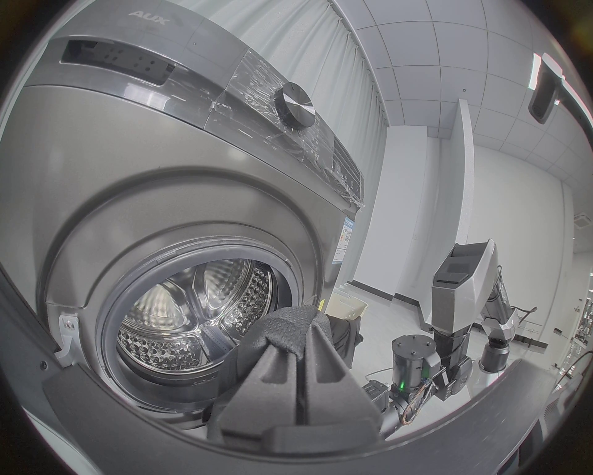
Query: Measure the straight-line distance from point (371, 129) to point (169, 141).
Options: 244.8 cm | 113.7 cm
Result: 244.8 cm
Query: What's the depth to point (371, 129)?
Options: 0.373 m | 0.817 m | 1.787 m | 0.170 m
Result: 1.787 m
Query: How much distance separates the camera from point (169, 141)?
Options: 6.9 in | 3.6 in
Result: 3.6 in
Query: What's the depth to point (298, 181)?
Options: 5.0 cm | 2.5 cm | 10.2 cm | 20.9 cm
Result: 20.9 cm
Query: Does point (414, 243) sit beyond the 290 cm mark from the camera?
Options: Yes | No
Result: No
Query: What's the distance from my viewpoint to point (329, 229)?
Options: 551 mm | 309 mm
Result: 309 mm
